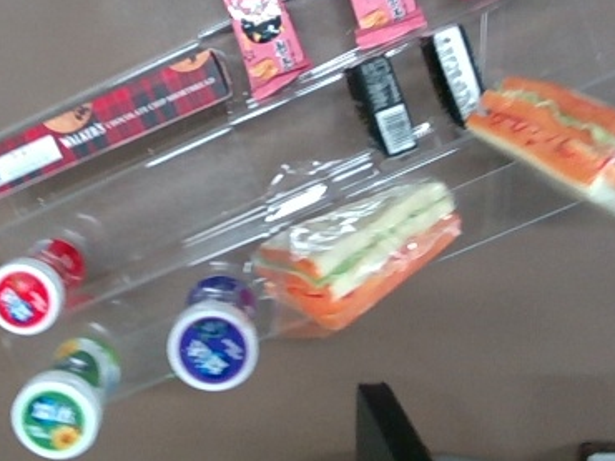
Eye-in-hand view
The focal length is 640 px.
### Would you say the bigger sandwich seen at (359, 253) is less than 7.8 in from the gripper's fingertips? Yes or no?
no

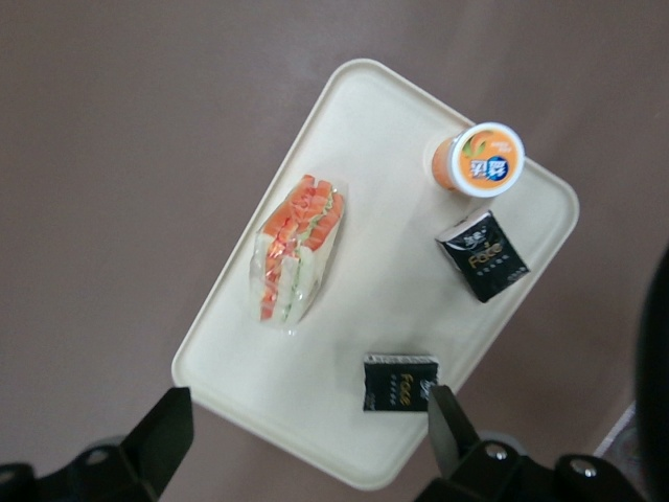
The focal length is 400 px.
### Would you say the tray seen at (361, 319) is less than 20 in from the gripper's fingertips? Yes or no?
yes

